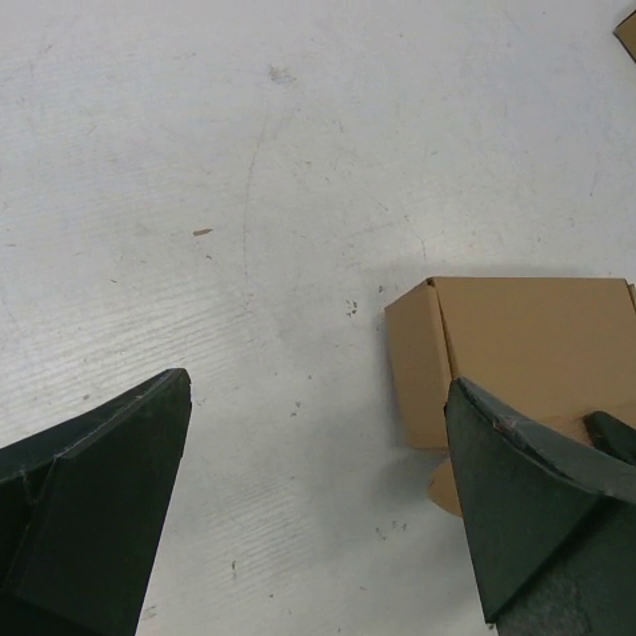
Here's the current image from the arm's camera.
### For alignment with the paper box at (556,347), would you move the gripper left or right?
right

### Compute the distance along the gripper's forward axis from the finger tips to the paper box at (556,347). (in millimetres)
~110 millimeters

